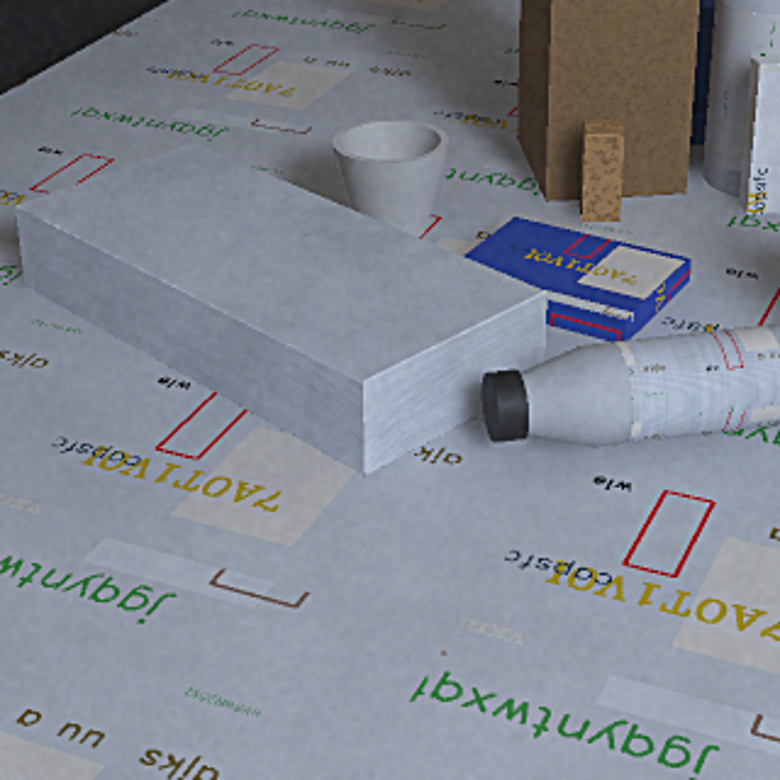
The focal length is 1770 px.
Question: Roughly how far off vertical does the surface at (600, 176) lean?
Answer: 0°

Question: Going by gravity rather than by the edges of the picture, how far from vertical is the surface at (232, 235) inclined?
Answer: 90°

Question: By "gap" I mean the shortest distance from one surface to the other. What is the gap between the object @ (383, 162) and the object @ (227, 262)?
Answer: 0.035 m

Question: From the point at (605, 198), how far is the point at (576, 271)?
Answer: 0.090 m

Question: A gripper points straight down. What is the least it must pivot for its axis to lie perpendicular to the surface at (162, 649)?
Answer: 0°

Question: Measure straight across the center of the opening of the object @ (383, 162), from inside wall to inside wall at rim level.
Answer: 0.053 m

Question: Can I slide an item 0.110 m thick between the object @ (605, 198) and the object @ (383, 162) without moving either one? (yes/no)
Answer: No

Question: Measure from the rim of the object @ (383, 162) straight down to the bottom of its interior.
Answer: 0.045 m

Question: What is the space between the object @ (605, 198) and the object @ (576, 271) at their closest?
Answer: 0.037 m

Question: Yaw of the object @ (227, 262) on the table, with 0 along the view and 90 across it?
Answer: 44°

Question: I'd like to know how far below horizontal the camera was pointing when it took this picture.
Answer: 30°

